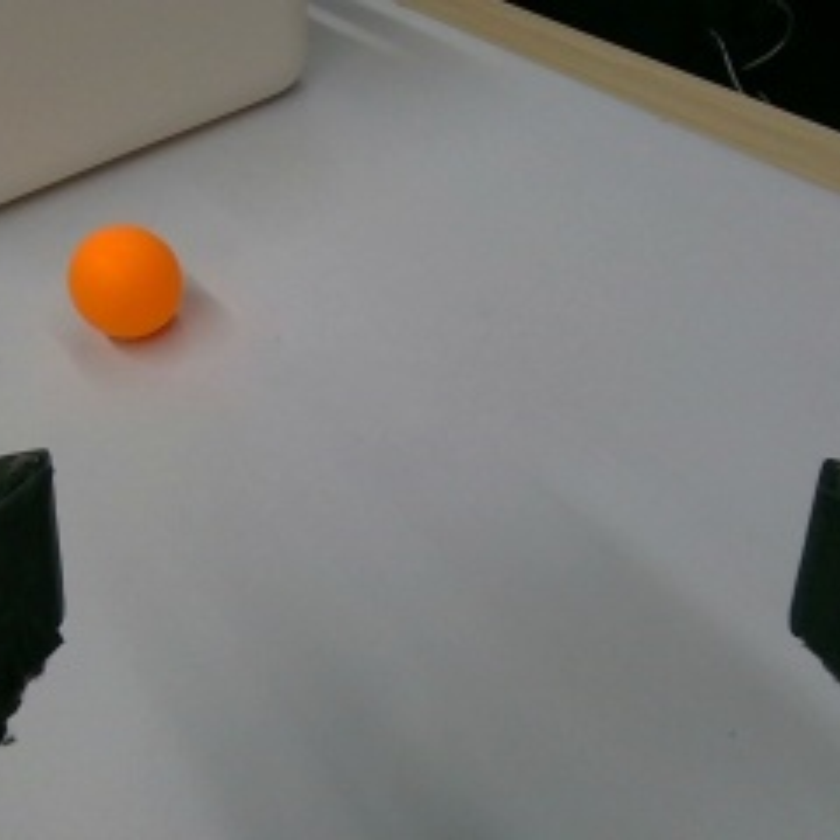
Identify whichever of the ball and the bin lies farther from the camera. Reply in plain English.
Of the two, the ball and the bin, the farther is the bin.
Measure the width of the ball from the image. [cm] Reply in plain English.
The width across the ball works out to 3.9cm.
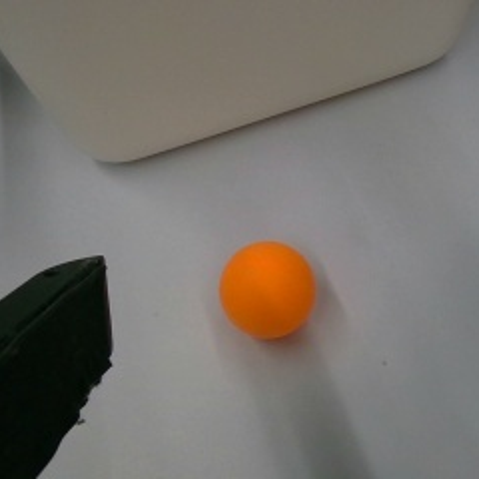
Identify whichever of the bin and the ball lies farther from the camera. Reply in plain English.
Of the two, the bin and the ball, the farther is the bin.
